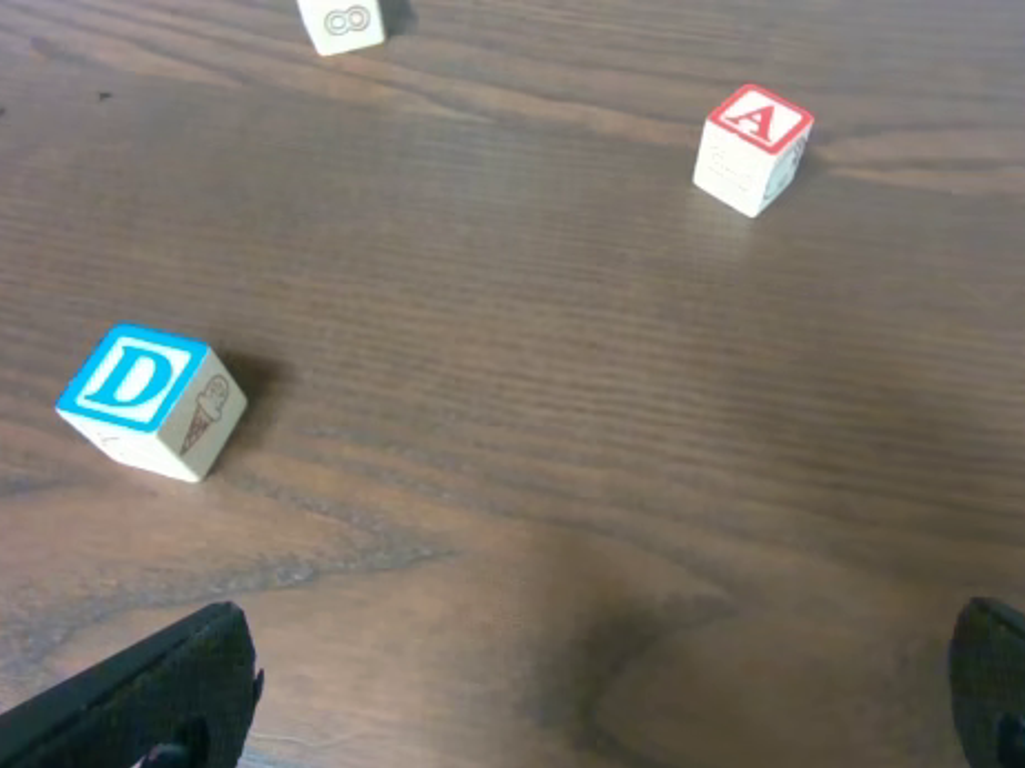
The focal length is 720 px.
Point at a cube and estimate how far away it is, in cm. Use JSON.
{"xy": [149, 400], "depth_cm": 18.9}
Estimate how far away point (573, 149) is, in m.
0.291
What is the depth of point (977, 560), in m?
0.209
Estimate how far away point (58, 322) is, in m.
0.236
